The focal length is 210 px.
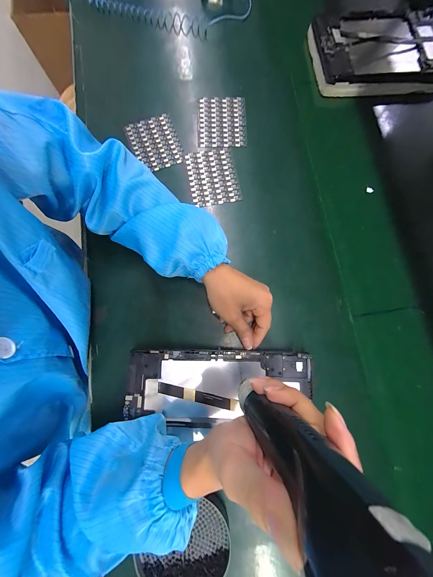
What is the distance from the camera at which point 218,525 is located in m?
0.249

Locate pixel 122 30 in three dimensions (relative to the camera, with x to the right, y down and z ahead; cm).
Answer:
(-18.7, -51.2, 42.3)

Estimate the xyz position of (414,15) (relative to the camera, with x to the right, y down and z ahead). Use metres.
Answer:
(0.376, -0.517, 0.393)

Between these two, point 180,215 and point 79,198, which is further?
point 79,198

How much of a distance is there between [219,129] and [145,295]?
307 mm

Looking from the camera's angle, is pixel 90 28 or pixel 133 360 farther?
pixel 90 28

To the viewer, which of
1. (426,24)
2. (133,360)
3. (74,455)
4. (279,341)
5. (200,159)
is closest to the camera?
(74,455)

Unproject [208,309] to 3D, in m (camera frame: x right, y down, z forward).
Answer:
(-0.012, 0.032, 0.305)

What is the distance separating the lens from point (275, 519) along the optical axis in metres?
0.086

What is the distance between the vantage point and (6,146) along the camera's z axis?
0.190m

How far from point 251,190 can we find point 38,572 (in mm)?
518

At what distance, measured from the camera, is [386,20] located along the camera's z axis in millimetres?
392

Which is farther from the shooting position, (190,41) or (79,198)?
(190,41)

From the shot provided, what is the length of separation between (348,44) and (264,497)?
24.64 inches

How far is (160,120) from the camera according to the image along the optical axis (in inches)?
14.17

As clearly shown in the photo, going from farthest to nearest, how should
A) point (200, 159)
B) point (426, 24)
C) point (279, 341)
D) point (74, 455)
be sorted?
point (426, 24) → point (200, 159) → point (279, 341) → point (74, 455)

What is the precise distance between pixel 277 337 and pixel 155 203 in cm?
24.8

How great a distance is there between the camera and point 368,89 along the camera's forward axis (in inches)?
14.80

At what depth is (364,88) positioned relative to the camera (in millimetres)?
373

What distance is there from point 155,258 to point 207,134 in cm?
25.5

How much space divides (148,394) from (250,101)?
625 mm

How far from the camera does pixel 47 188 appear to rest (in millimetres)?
223

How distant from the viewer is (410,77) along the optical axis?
14.50 inches
